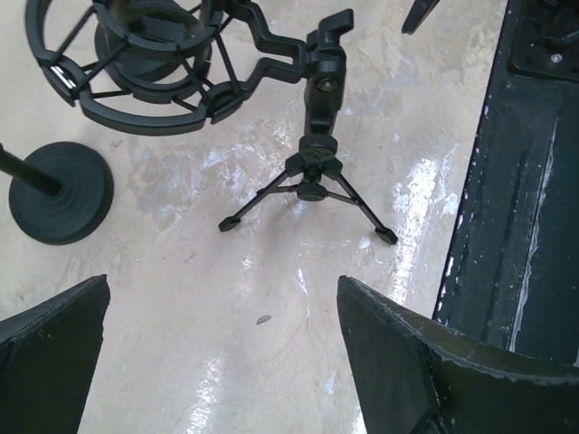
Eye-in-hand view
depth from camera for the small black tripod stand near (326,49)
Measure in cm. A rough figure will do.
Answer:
18
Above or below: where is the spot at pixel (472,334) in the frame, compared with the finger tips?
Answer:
below
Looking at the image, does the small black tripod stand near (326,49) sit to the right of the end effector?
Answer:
yes
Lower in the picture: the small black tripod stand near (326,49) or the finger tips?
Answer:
the finger tips
